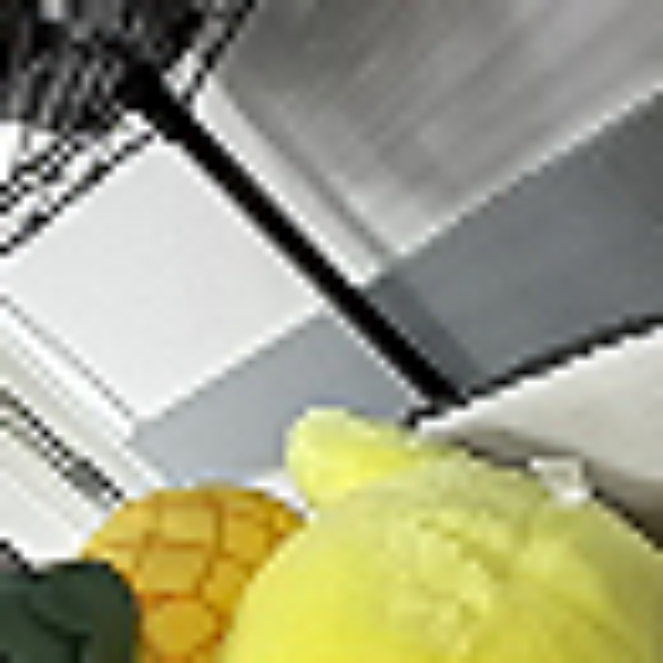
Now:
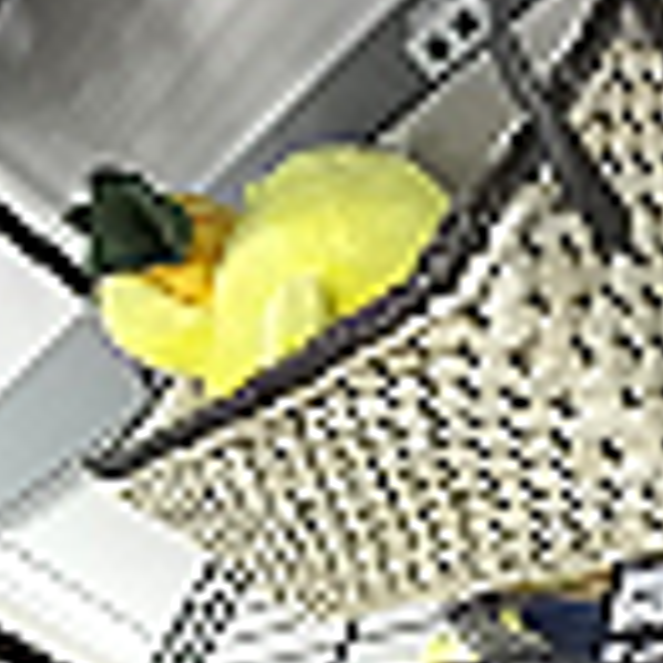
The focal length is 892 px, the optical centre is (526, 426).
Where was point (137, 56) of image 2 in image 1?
[440, 27]
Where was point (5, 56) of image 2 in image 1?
[287, 9]
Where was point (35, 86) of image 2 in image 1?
[311, 52]
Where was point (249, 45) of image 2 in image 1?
[589, 29]
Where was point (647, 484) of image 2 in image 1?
out of view
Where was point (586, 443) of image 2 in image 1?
out of view
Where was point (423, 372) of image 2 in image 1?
out of view
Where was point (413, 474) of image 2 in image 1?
out of view
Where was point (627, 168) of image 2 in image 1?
out of view
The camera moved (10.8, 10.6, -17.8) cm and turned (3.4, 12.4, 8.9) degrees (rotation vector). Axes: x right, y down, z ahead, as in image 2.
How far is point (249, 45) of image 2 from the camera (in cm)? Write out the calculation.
Match in image 1: (589, 29)
Lens distortion: small
With the camera's turn undone = (589, 29) rotated by (-3.4, -12.4, -8.9) degrees = (338, 95)
Disparity in x = 338 − 249 = 89 px
Pixels from centre = 338 − 526 = -188 px
Depth = (focal length × move right − pixels from centre × move ahead) / disparity = (892 × 10.8 − (-188) × (-17.8)) / 89 = (9633.6 − 3346.4) / 89 = 6287.2 / 89 = 70.6 cm
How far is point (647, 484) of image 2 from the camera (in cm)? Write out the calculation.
Match in image 1: out of view, so can't triangulate
Depth ≈ 38.2 cm
